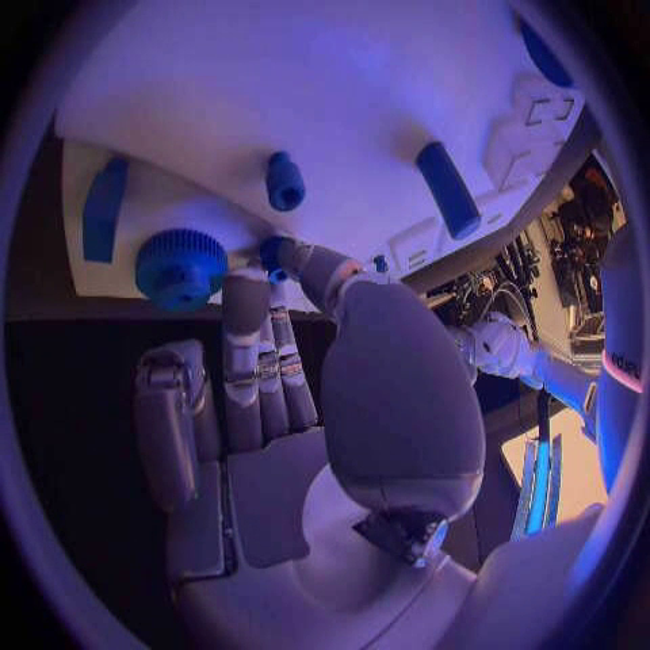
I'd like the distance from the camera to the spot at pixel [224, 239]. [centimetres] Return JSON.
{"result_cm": 9.8}
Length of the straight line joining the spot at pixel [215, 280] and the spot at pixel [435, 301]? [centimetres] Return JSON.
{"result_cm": 170.8}
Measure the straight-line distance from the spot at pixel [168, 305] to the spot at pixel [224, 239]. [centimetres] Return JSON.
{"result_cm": 5.1}
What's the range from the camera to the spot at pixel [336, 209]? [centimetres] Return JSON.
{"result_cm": 10.1}
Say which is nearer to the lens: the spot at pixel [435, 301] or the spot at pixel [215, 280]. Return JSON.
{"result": "spot at pixel [215, 280]"}
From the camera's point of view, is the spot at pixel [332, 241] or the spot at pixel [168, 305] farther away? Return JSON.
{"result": "spot at pixel [332, 241]"}
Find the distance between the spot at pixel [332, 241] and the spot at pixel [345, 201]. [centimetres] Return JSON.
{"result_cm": 4.2}
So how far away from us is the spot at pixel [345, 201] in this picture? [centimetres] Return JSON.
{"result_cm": 9.6}
